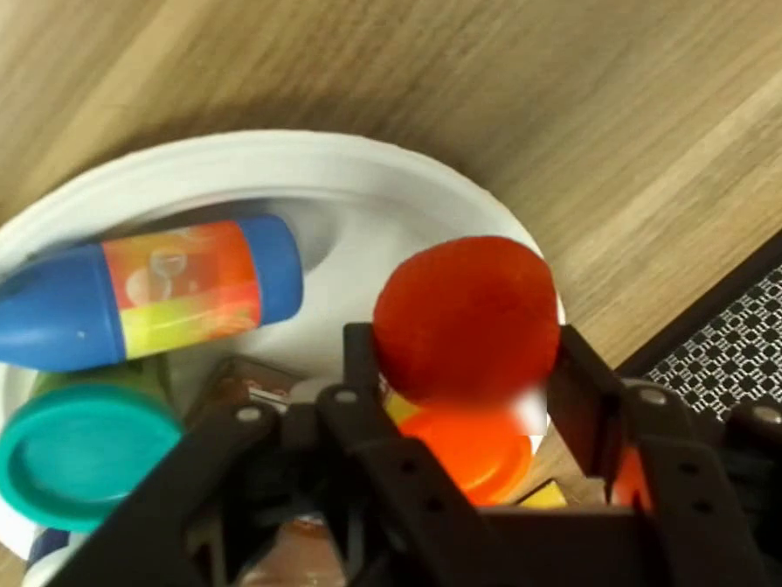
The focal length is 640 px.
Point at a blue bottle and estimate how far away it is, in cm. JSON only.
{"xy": [79, 308], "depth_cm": 16.2}
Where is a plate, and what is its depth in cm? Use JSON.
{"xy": [272, 162], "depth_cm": 17.1}
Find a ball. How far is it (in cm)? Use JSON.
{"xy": [469, 320], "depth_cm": 14.8}
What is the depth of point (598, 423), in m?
0.133
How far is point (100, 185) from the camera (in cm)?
16.8
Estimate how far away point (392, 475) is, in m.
0.094
